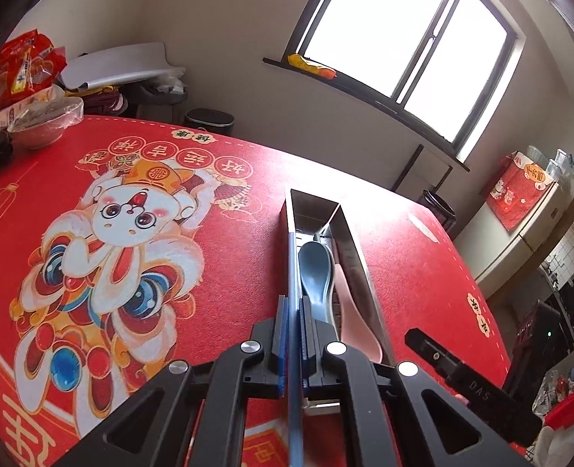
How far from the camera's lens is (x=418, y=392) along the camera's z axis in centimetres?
5.1

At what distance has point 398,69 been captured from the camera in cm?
102.8

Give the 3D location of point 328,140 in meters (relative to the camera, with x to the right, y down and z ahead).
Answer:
(0.225, -0.515, 1.209)

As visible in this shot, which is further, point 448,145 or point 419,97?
point 448,145

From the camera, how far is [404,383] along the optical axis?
5.8cm

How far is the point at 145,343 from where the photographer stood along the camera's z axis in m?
0.152

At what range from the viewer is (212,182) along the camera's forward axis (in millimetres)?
347

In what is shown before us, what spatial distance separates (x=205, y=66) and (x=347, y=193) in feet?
3.301

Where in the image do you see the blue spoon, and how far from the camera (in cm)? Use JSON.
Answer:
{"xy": [314, 274], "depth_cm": 25.1}

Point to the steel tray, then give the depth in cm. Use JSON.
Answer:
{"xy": [361, 263], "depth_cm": 26.5}

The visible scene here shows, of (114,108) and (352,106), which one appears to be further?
(352,106)

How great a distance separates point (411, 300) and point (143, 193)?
41.6 centimetres

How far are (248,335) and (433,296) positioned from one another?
1.058ft

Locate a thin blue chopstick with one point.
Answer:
(292, 262)

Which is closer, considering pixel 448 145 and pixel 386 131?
pixel 386 131

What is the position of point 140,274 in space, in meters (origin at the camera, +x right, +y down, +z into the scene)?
(-0.144, 0.039, 0.195)

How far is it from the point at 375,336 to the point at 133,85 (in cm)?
106.6

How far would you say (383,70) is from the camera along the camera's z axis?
1048 millimetres

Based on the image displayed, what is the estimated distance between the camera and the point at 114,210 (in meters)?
0.234

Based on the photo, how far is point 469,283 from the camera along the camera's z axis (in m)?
0.427
